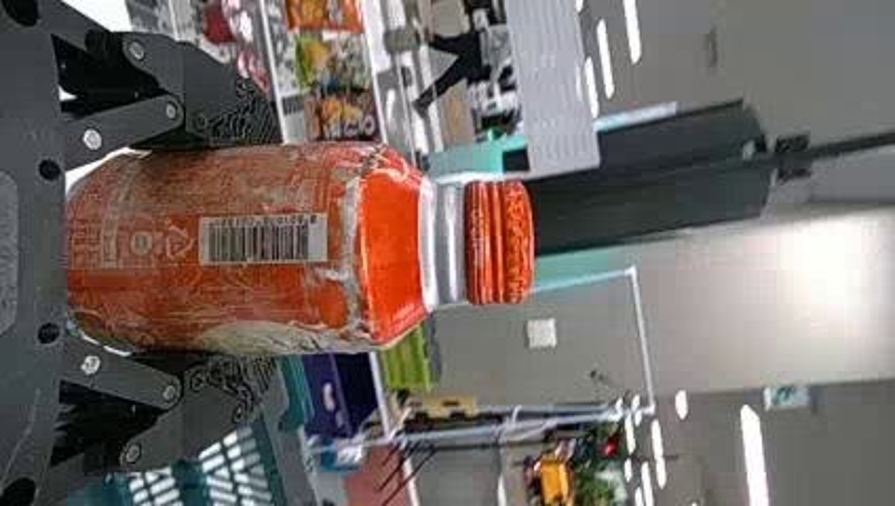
Prompt: The ribbed red cap at <499, 205> stays where it is. Does the bottle at <269, 249> need to be moved left or right to reach it?
Response: Right

Prompt: Robot gripper fingers open to 5 cm: is the ribbed red cap at <499, 205> narrow enough to fit between them? Yes or no?
Response: Yes

